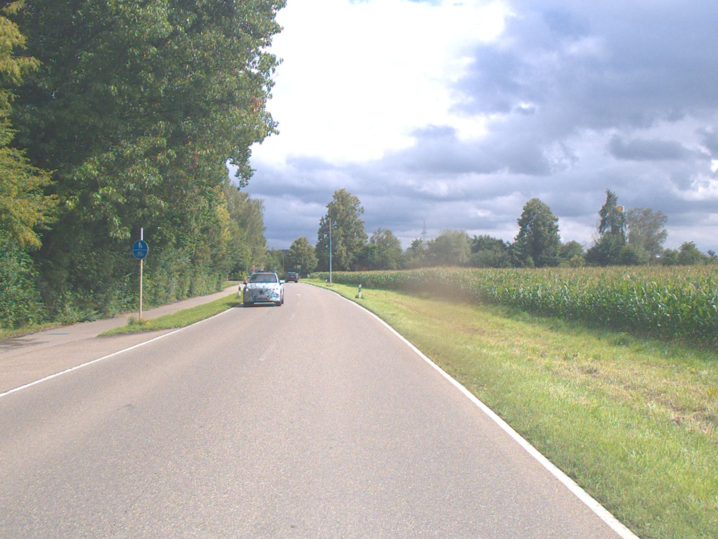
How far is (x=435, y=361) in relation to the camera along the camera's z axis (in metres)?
14.7

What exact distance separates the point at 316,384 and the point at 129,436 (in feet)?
12.7

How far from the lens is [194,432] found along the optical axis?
7.77 meters

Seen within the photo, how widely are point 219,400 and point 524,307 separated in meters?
27.4

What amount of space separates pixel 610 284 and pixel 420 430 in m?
18.9

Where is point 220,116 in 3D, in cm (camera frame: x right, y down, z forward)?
(-570, -598, 3283)

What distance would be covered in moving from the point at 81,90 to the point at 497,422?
24.8 m

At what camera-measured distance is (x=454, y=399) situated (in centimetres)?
1002

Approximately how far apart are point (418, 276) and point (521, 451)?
61.3 metres

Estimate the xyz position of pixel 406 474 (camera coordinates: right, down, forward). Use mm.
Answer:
(376, 1536, 6259)

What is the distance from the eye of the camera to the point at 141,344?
18549mm

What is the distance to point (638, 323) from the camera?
23.1m

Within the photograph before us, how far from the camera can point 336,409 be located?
9.11 metres

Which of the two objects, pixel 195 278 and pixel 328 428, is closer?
pixel 328 428

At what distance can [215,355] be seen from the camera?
597 inches

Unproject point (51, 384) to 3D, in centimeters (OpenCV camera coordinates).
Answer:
(-447, 159, 1156)

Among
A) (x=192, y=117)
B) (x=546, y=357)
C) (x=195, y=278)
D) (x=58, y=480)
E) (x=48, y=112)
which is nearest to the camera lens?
(x=58, y=480)

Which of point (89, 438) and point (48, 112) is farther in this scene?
point (48, 112)

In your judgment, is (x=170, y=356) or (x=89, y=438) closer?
(x=89, y=438)

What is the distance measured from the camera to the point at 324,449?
7.02 m

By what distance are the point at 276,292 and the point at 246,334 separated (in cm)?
1934

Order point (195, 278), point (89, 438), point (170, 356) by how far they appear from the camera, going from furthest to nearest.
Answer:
point (195, 278), point (170, 356), point (89, 438)

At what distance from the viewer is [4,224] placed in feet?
70.9
